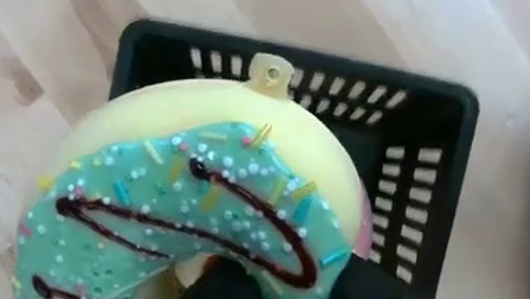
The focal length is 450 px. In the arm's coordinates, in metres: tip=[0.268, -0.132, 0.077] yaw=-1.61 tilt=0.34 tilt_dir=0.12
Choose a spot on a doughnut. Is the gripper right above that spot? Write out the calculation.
Doughnut: at (199, 173)
Going straight down, the gripper lands at: (291, 254)
Error right in the image ≈ -0.017 m
Error up in the image ≈ 0.020 m
Image right, in the arm's axes = (cos(yaw), sin(yaw)) = (cos(-1.61), sin(-1.61)) = (-0.039, -0.999)
Image up, in the arm's axes = (-sin(yaw), cos(yaw)) = (0.999, -0.039)
Move = error right × image right + error up × image up = -0.017 × (-0.039, -0.999) + 0.020 × (0.999, -0.039) = (0.021, 0.016) m
Target = tip + move = (0.268, -0.132) + (0.021, 0.016) = (0.289, -0.116) m
Length of the move = √(0.021² + 0.016²) = 0.026 m
Lined up (within 0.02 m)? 0.026 ≥ 0.02, so no
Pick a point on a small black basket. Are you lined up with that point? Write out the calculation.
Small black basket: at (398, 114)
Going straight down, the gripper lands at: (291, 254)
Error right in the image ≈ 0.041 m
Error up in the image ≈ 0.041 m
Image right, in the arm's axes = (cos(yaw), sin(yaw)) = (cos(-1.61), sin(-1.61)) = (-0.039, -0.999)
Image up, in the arm's axes = (-sin(yaw), cos(yaw)) = (0.999, -0.039)
Move = error right × image right + error up × image up = 0.041 × (-0.039, -0.999) + 0.041 × (0.999, -0.039) = (0.039, -0.043) m
Target = tip + move = (0.268, -0.132) + (0.039, -0.043) = (0.307, -0.175) m
Length of the move = √(0.039² + (-0.043)²) = 0.058 m
Lined up (within 0.02 m)? 0.058 ≥ 0.02, so no
